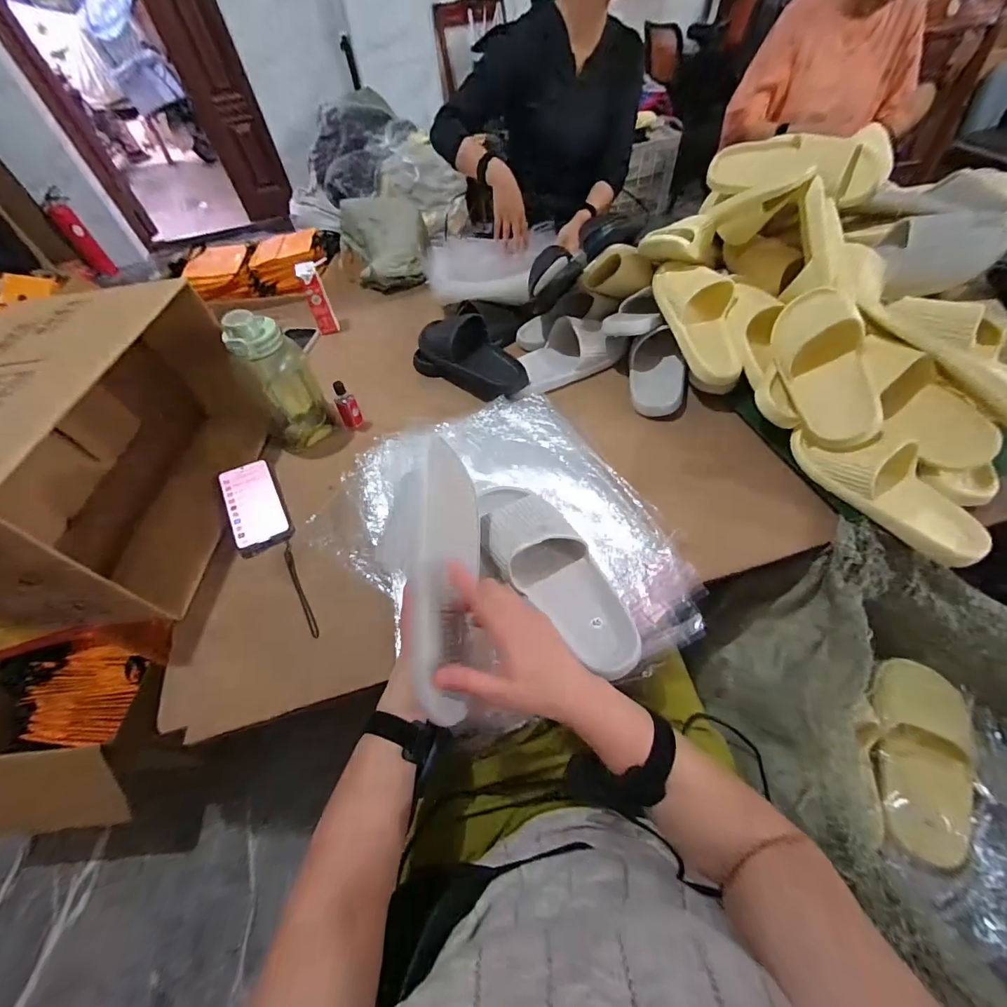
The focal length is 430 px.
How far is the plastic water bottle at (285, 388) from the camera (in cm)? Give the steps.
Edges: (232, 310), (319, 443)
Actual size across the line of sight ~ 25.1 cm
Apparent size = sqrt((319 - 232)**2 + (443 - 310)**2) = 159 px
Distance = focal length * actual size / apparent size = 430 * 25.1 / 159 = 67.9 cm
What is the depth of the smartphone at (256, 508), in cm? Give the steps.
Edges: (238, 467), (268, 549)
Actual size across the line of sight ~ 13.6 cm
Apparent size = sqrt((268 - 238)**2 + (549 - 467)**2) = 87 px
Distance = focal length * actual size / apparent size = 430 * 13.6 / 87 = 67.2 cm
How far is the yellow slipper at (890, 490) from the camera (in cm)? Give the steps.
Edges: (795, 430), (983, 558)
Actual size across the line of sight ~ 30.9 cm
Apparent size = sqrt((983 - 795)**2 + (558 - 430)**2) = 227 px
Distance = focal length * actual size / apparent size = 430 * 30.9 / 227 = 58.5 cm
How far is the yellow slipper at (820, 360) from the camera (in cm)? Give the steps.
Edges: (801, 295), (852, 449)
Actual size across the line of sight ~ 23.2 cm
Apparent size = sqrt((852 - 801)**2 + (449 - 295)**2) = 162 px
Distance = focal length * actual size / apparent size = 430 * 23.2 / 162 = 61.6 cm
